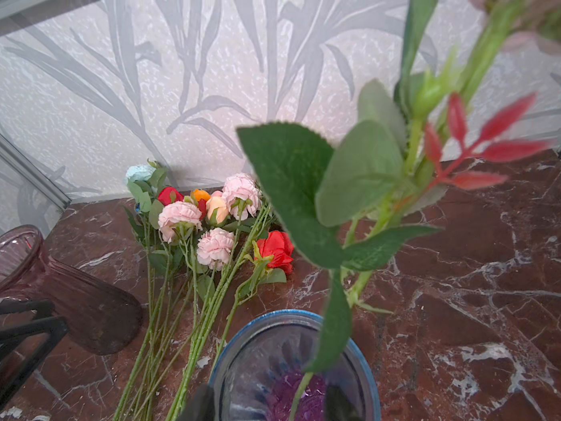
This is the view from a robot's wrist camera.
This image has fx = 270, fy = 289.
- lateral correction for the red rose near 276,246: right
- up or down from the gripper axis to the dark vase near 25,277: down
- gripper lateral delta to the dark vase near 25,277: left by 10.9 inches
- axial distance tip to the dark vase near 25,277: 8.2 inches
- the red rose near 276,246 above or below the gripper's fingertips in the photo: above
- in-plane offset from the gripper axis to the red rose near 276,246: right by 0.9 inches, down by 4.5 inches
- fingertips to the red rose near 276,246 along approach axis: 12.8 inches
